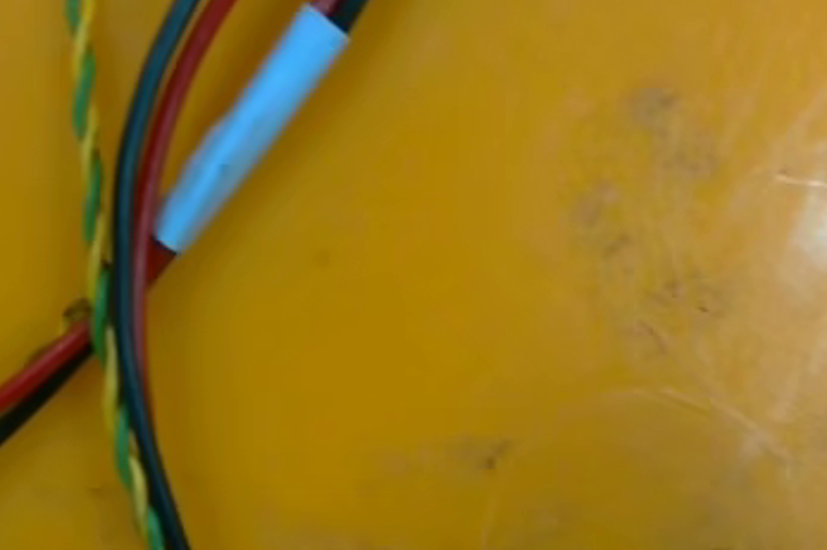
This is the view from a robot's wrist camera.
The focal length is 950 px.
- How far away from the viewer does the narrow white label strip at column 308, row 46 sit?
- about 7.8 centimeters
